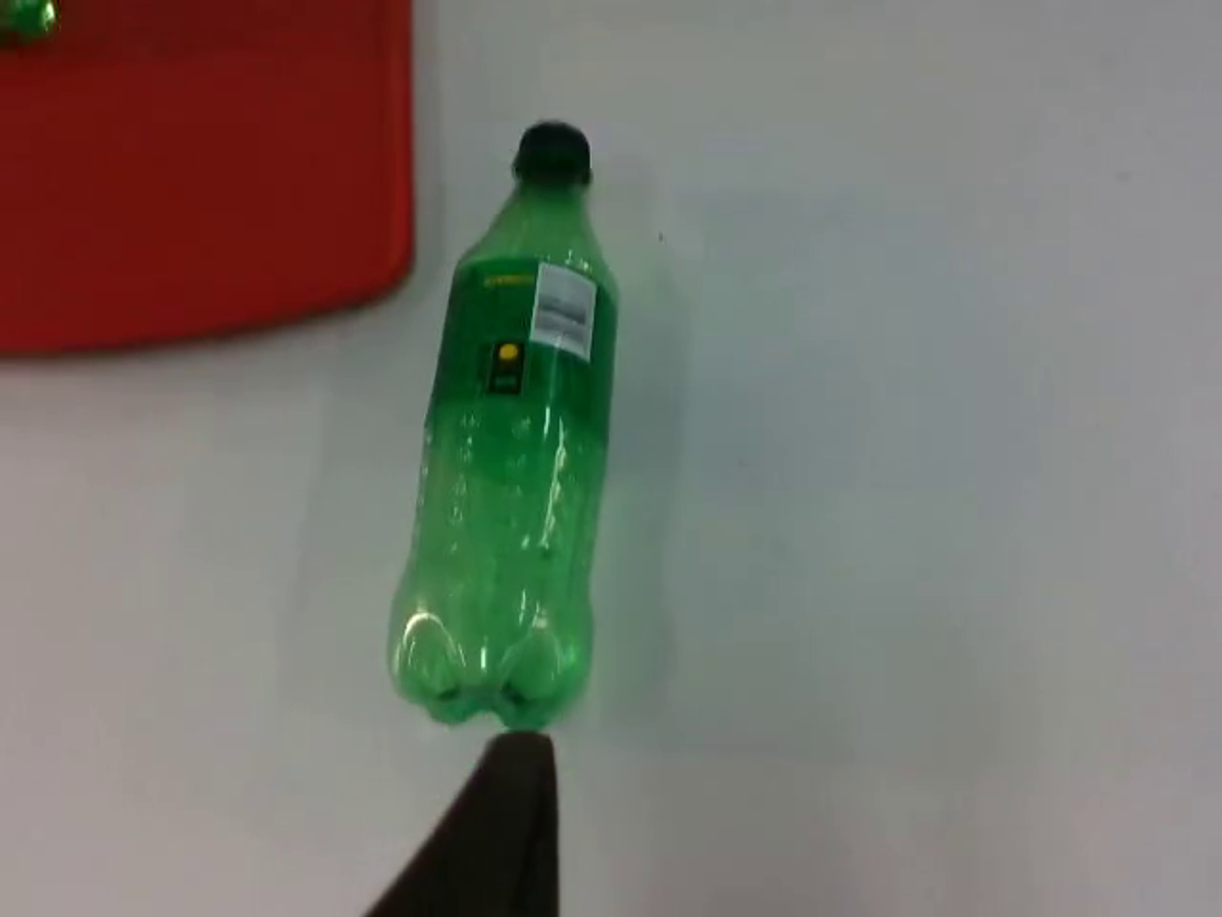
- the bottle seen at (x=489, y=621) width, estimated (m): 0.06
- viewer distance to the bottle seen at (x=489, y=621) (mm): 347
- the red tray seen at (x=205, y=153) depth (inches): 20
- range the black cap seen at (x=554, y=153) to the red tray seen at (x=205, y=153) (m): 0.16
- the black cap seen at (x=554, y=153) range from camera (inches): 18
